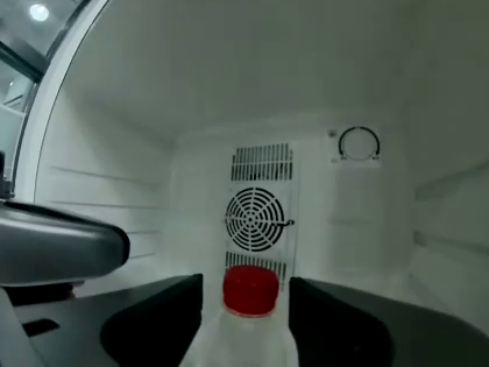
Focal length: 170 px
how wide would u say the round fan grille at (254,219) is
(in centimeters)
Something like 7.7 cm.
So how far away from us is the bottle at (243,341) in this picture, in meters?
About 0.197 m.
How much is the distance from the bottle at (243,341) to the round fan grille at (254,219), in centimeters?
They're about 17.2 cm apart.
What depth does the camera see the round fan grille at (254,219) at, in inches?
Depth: 8.1 in.
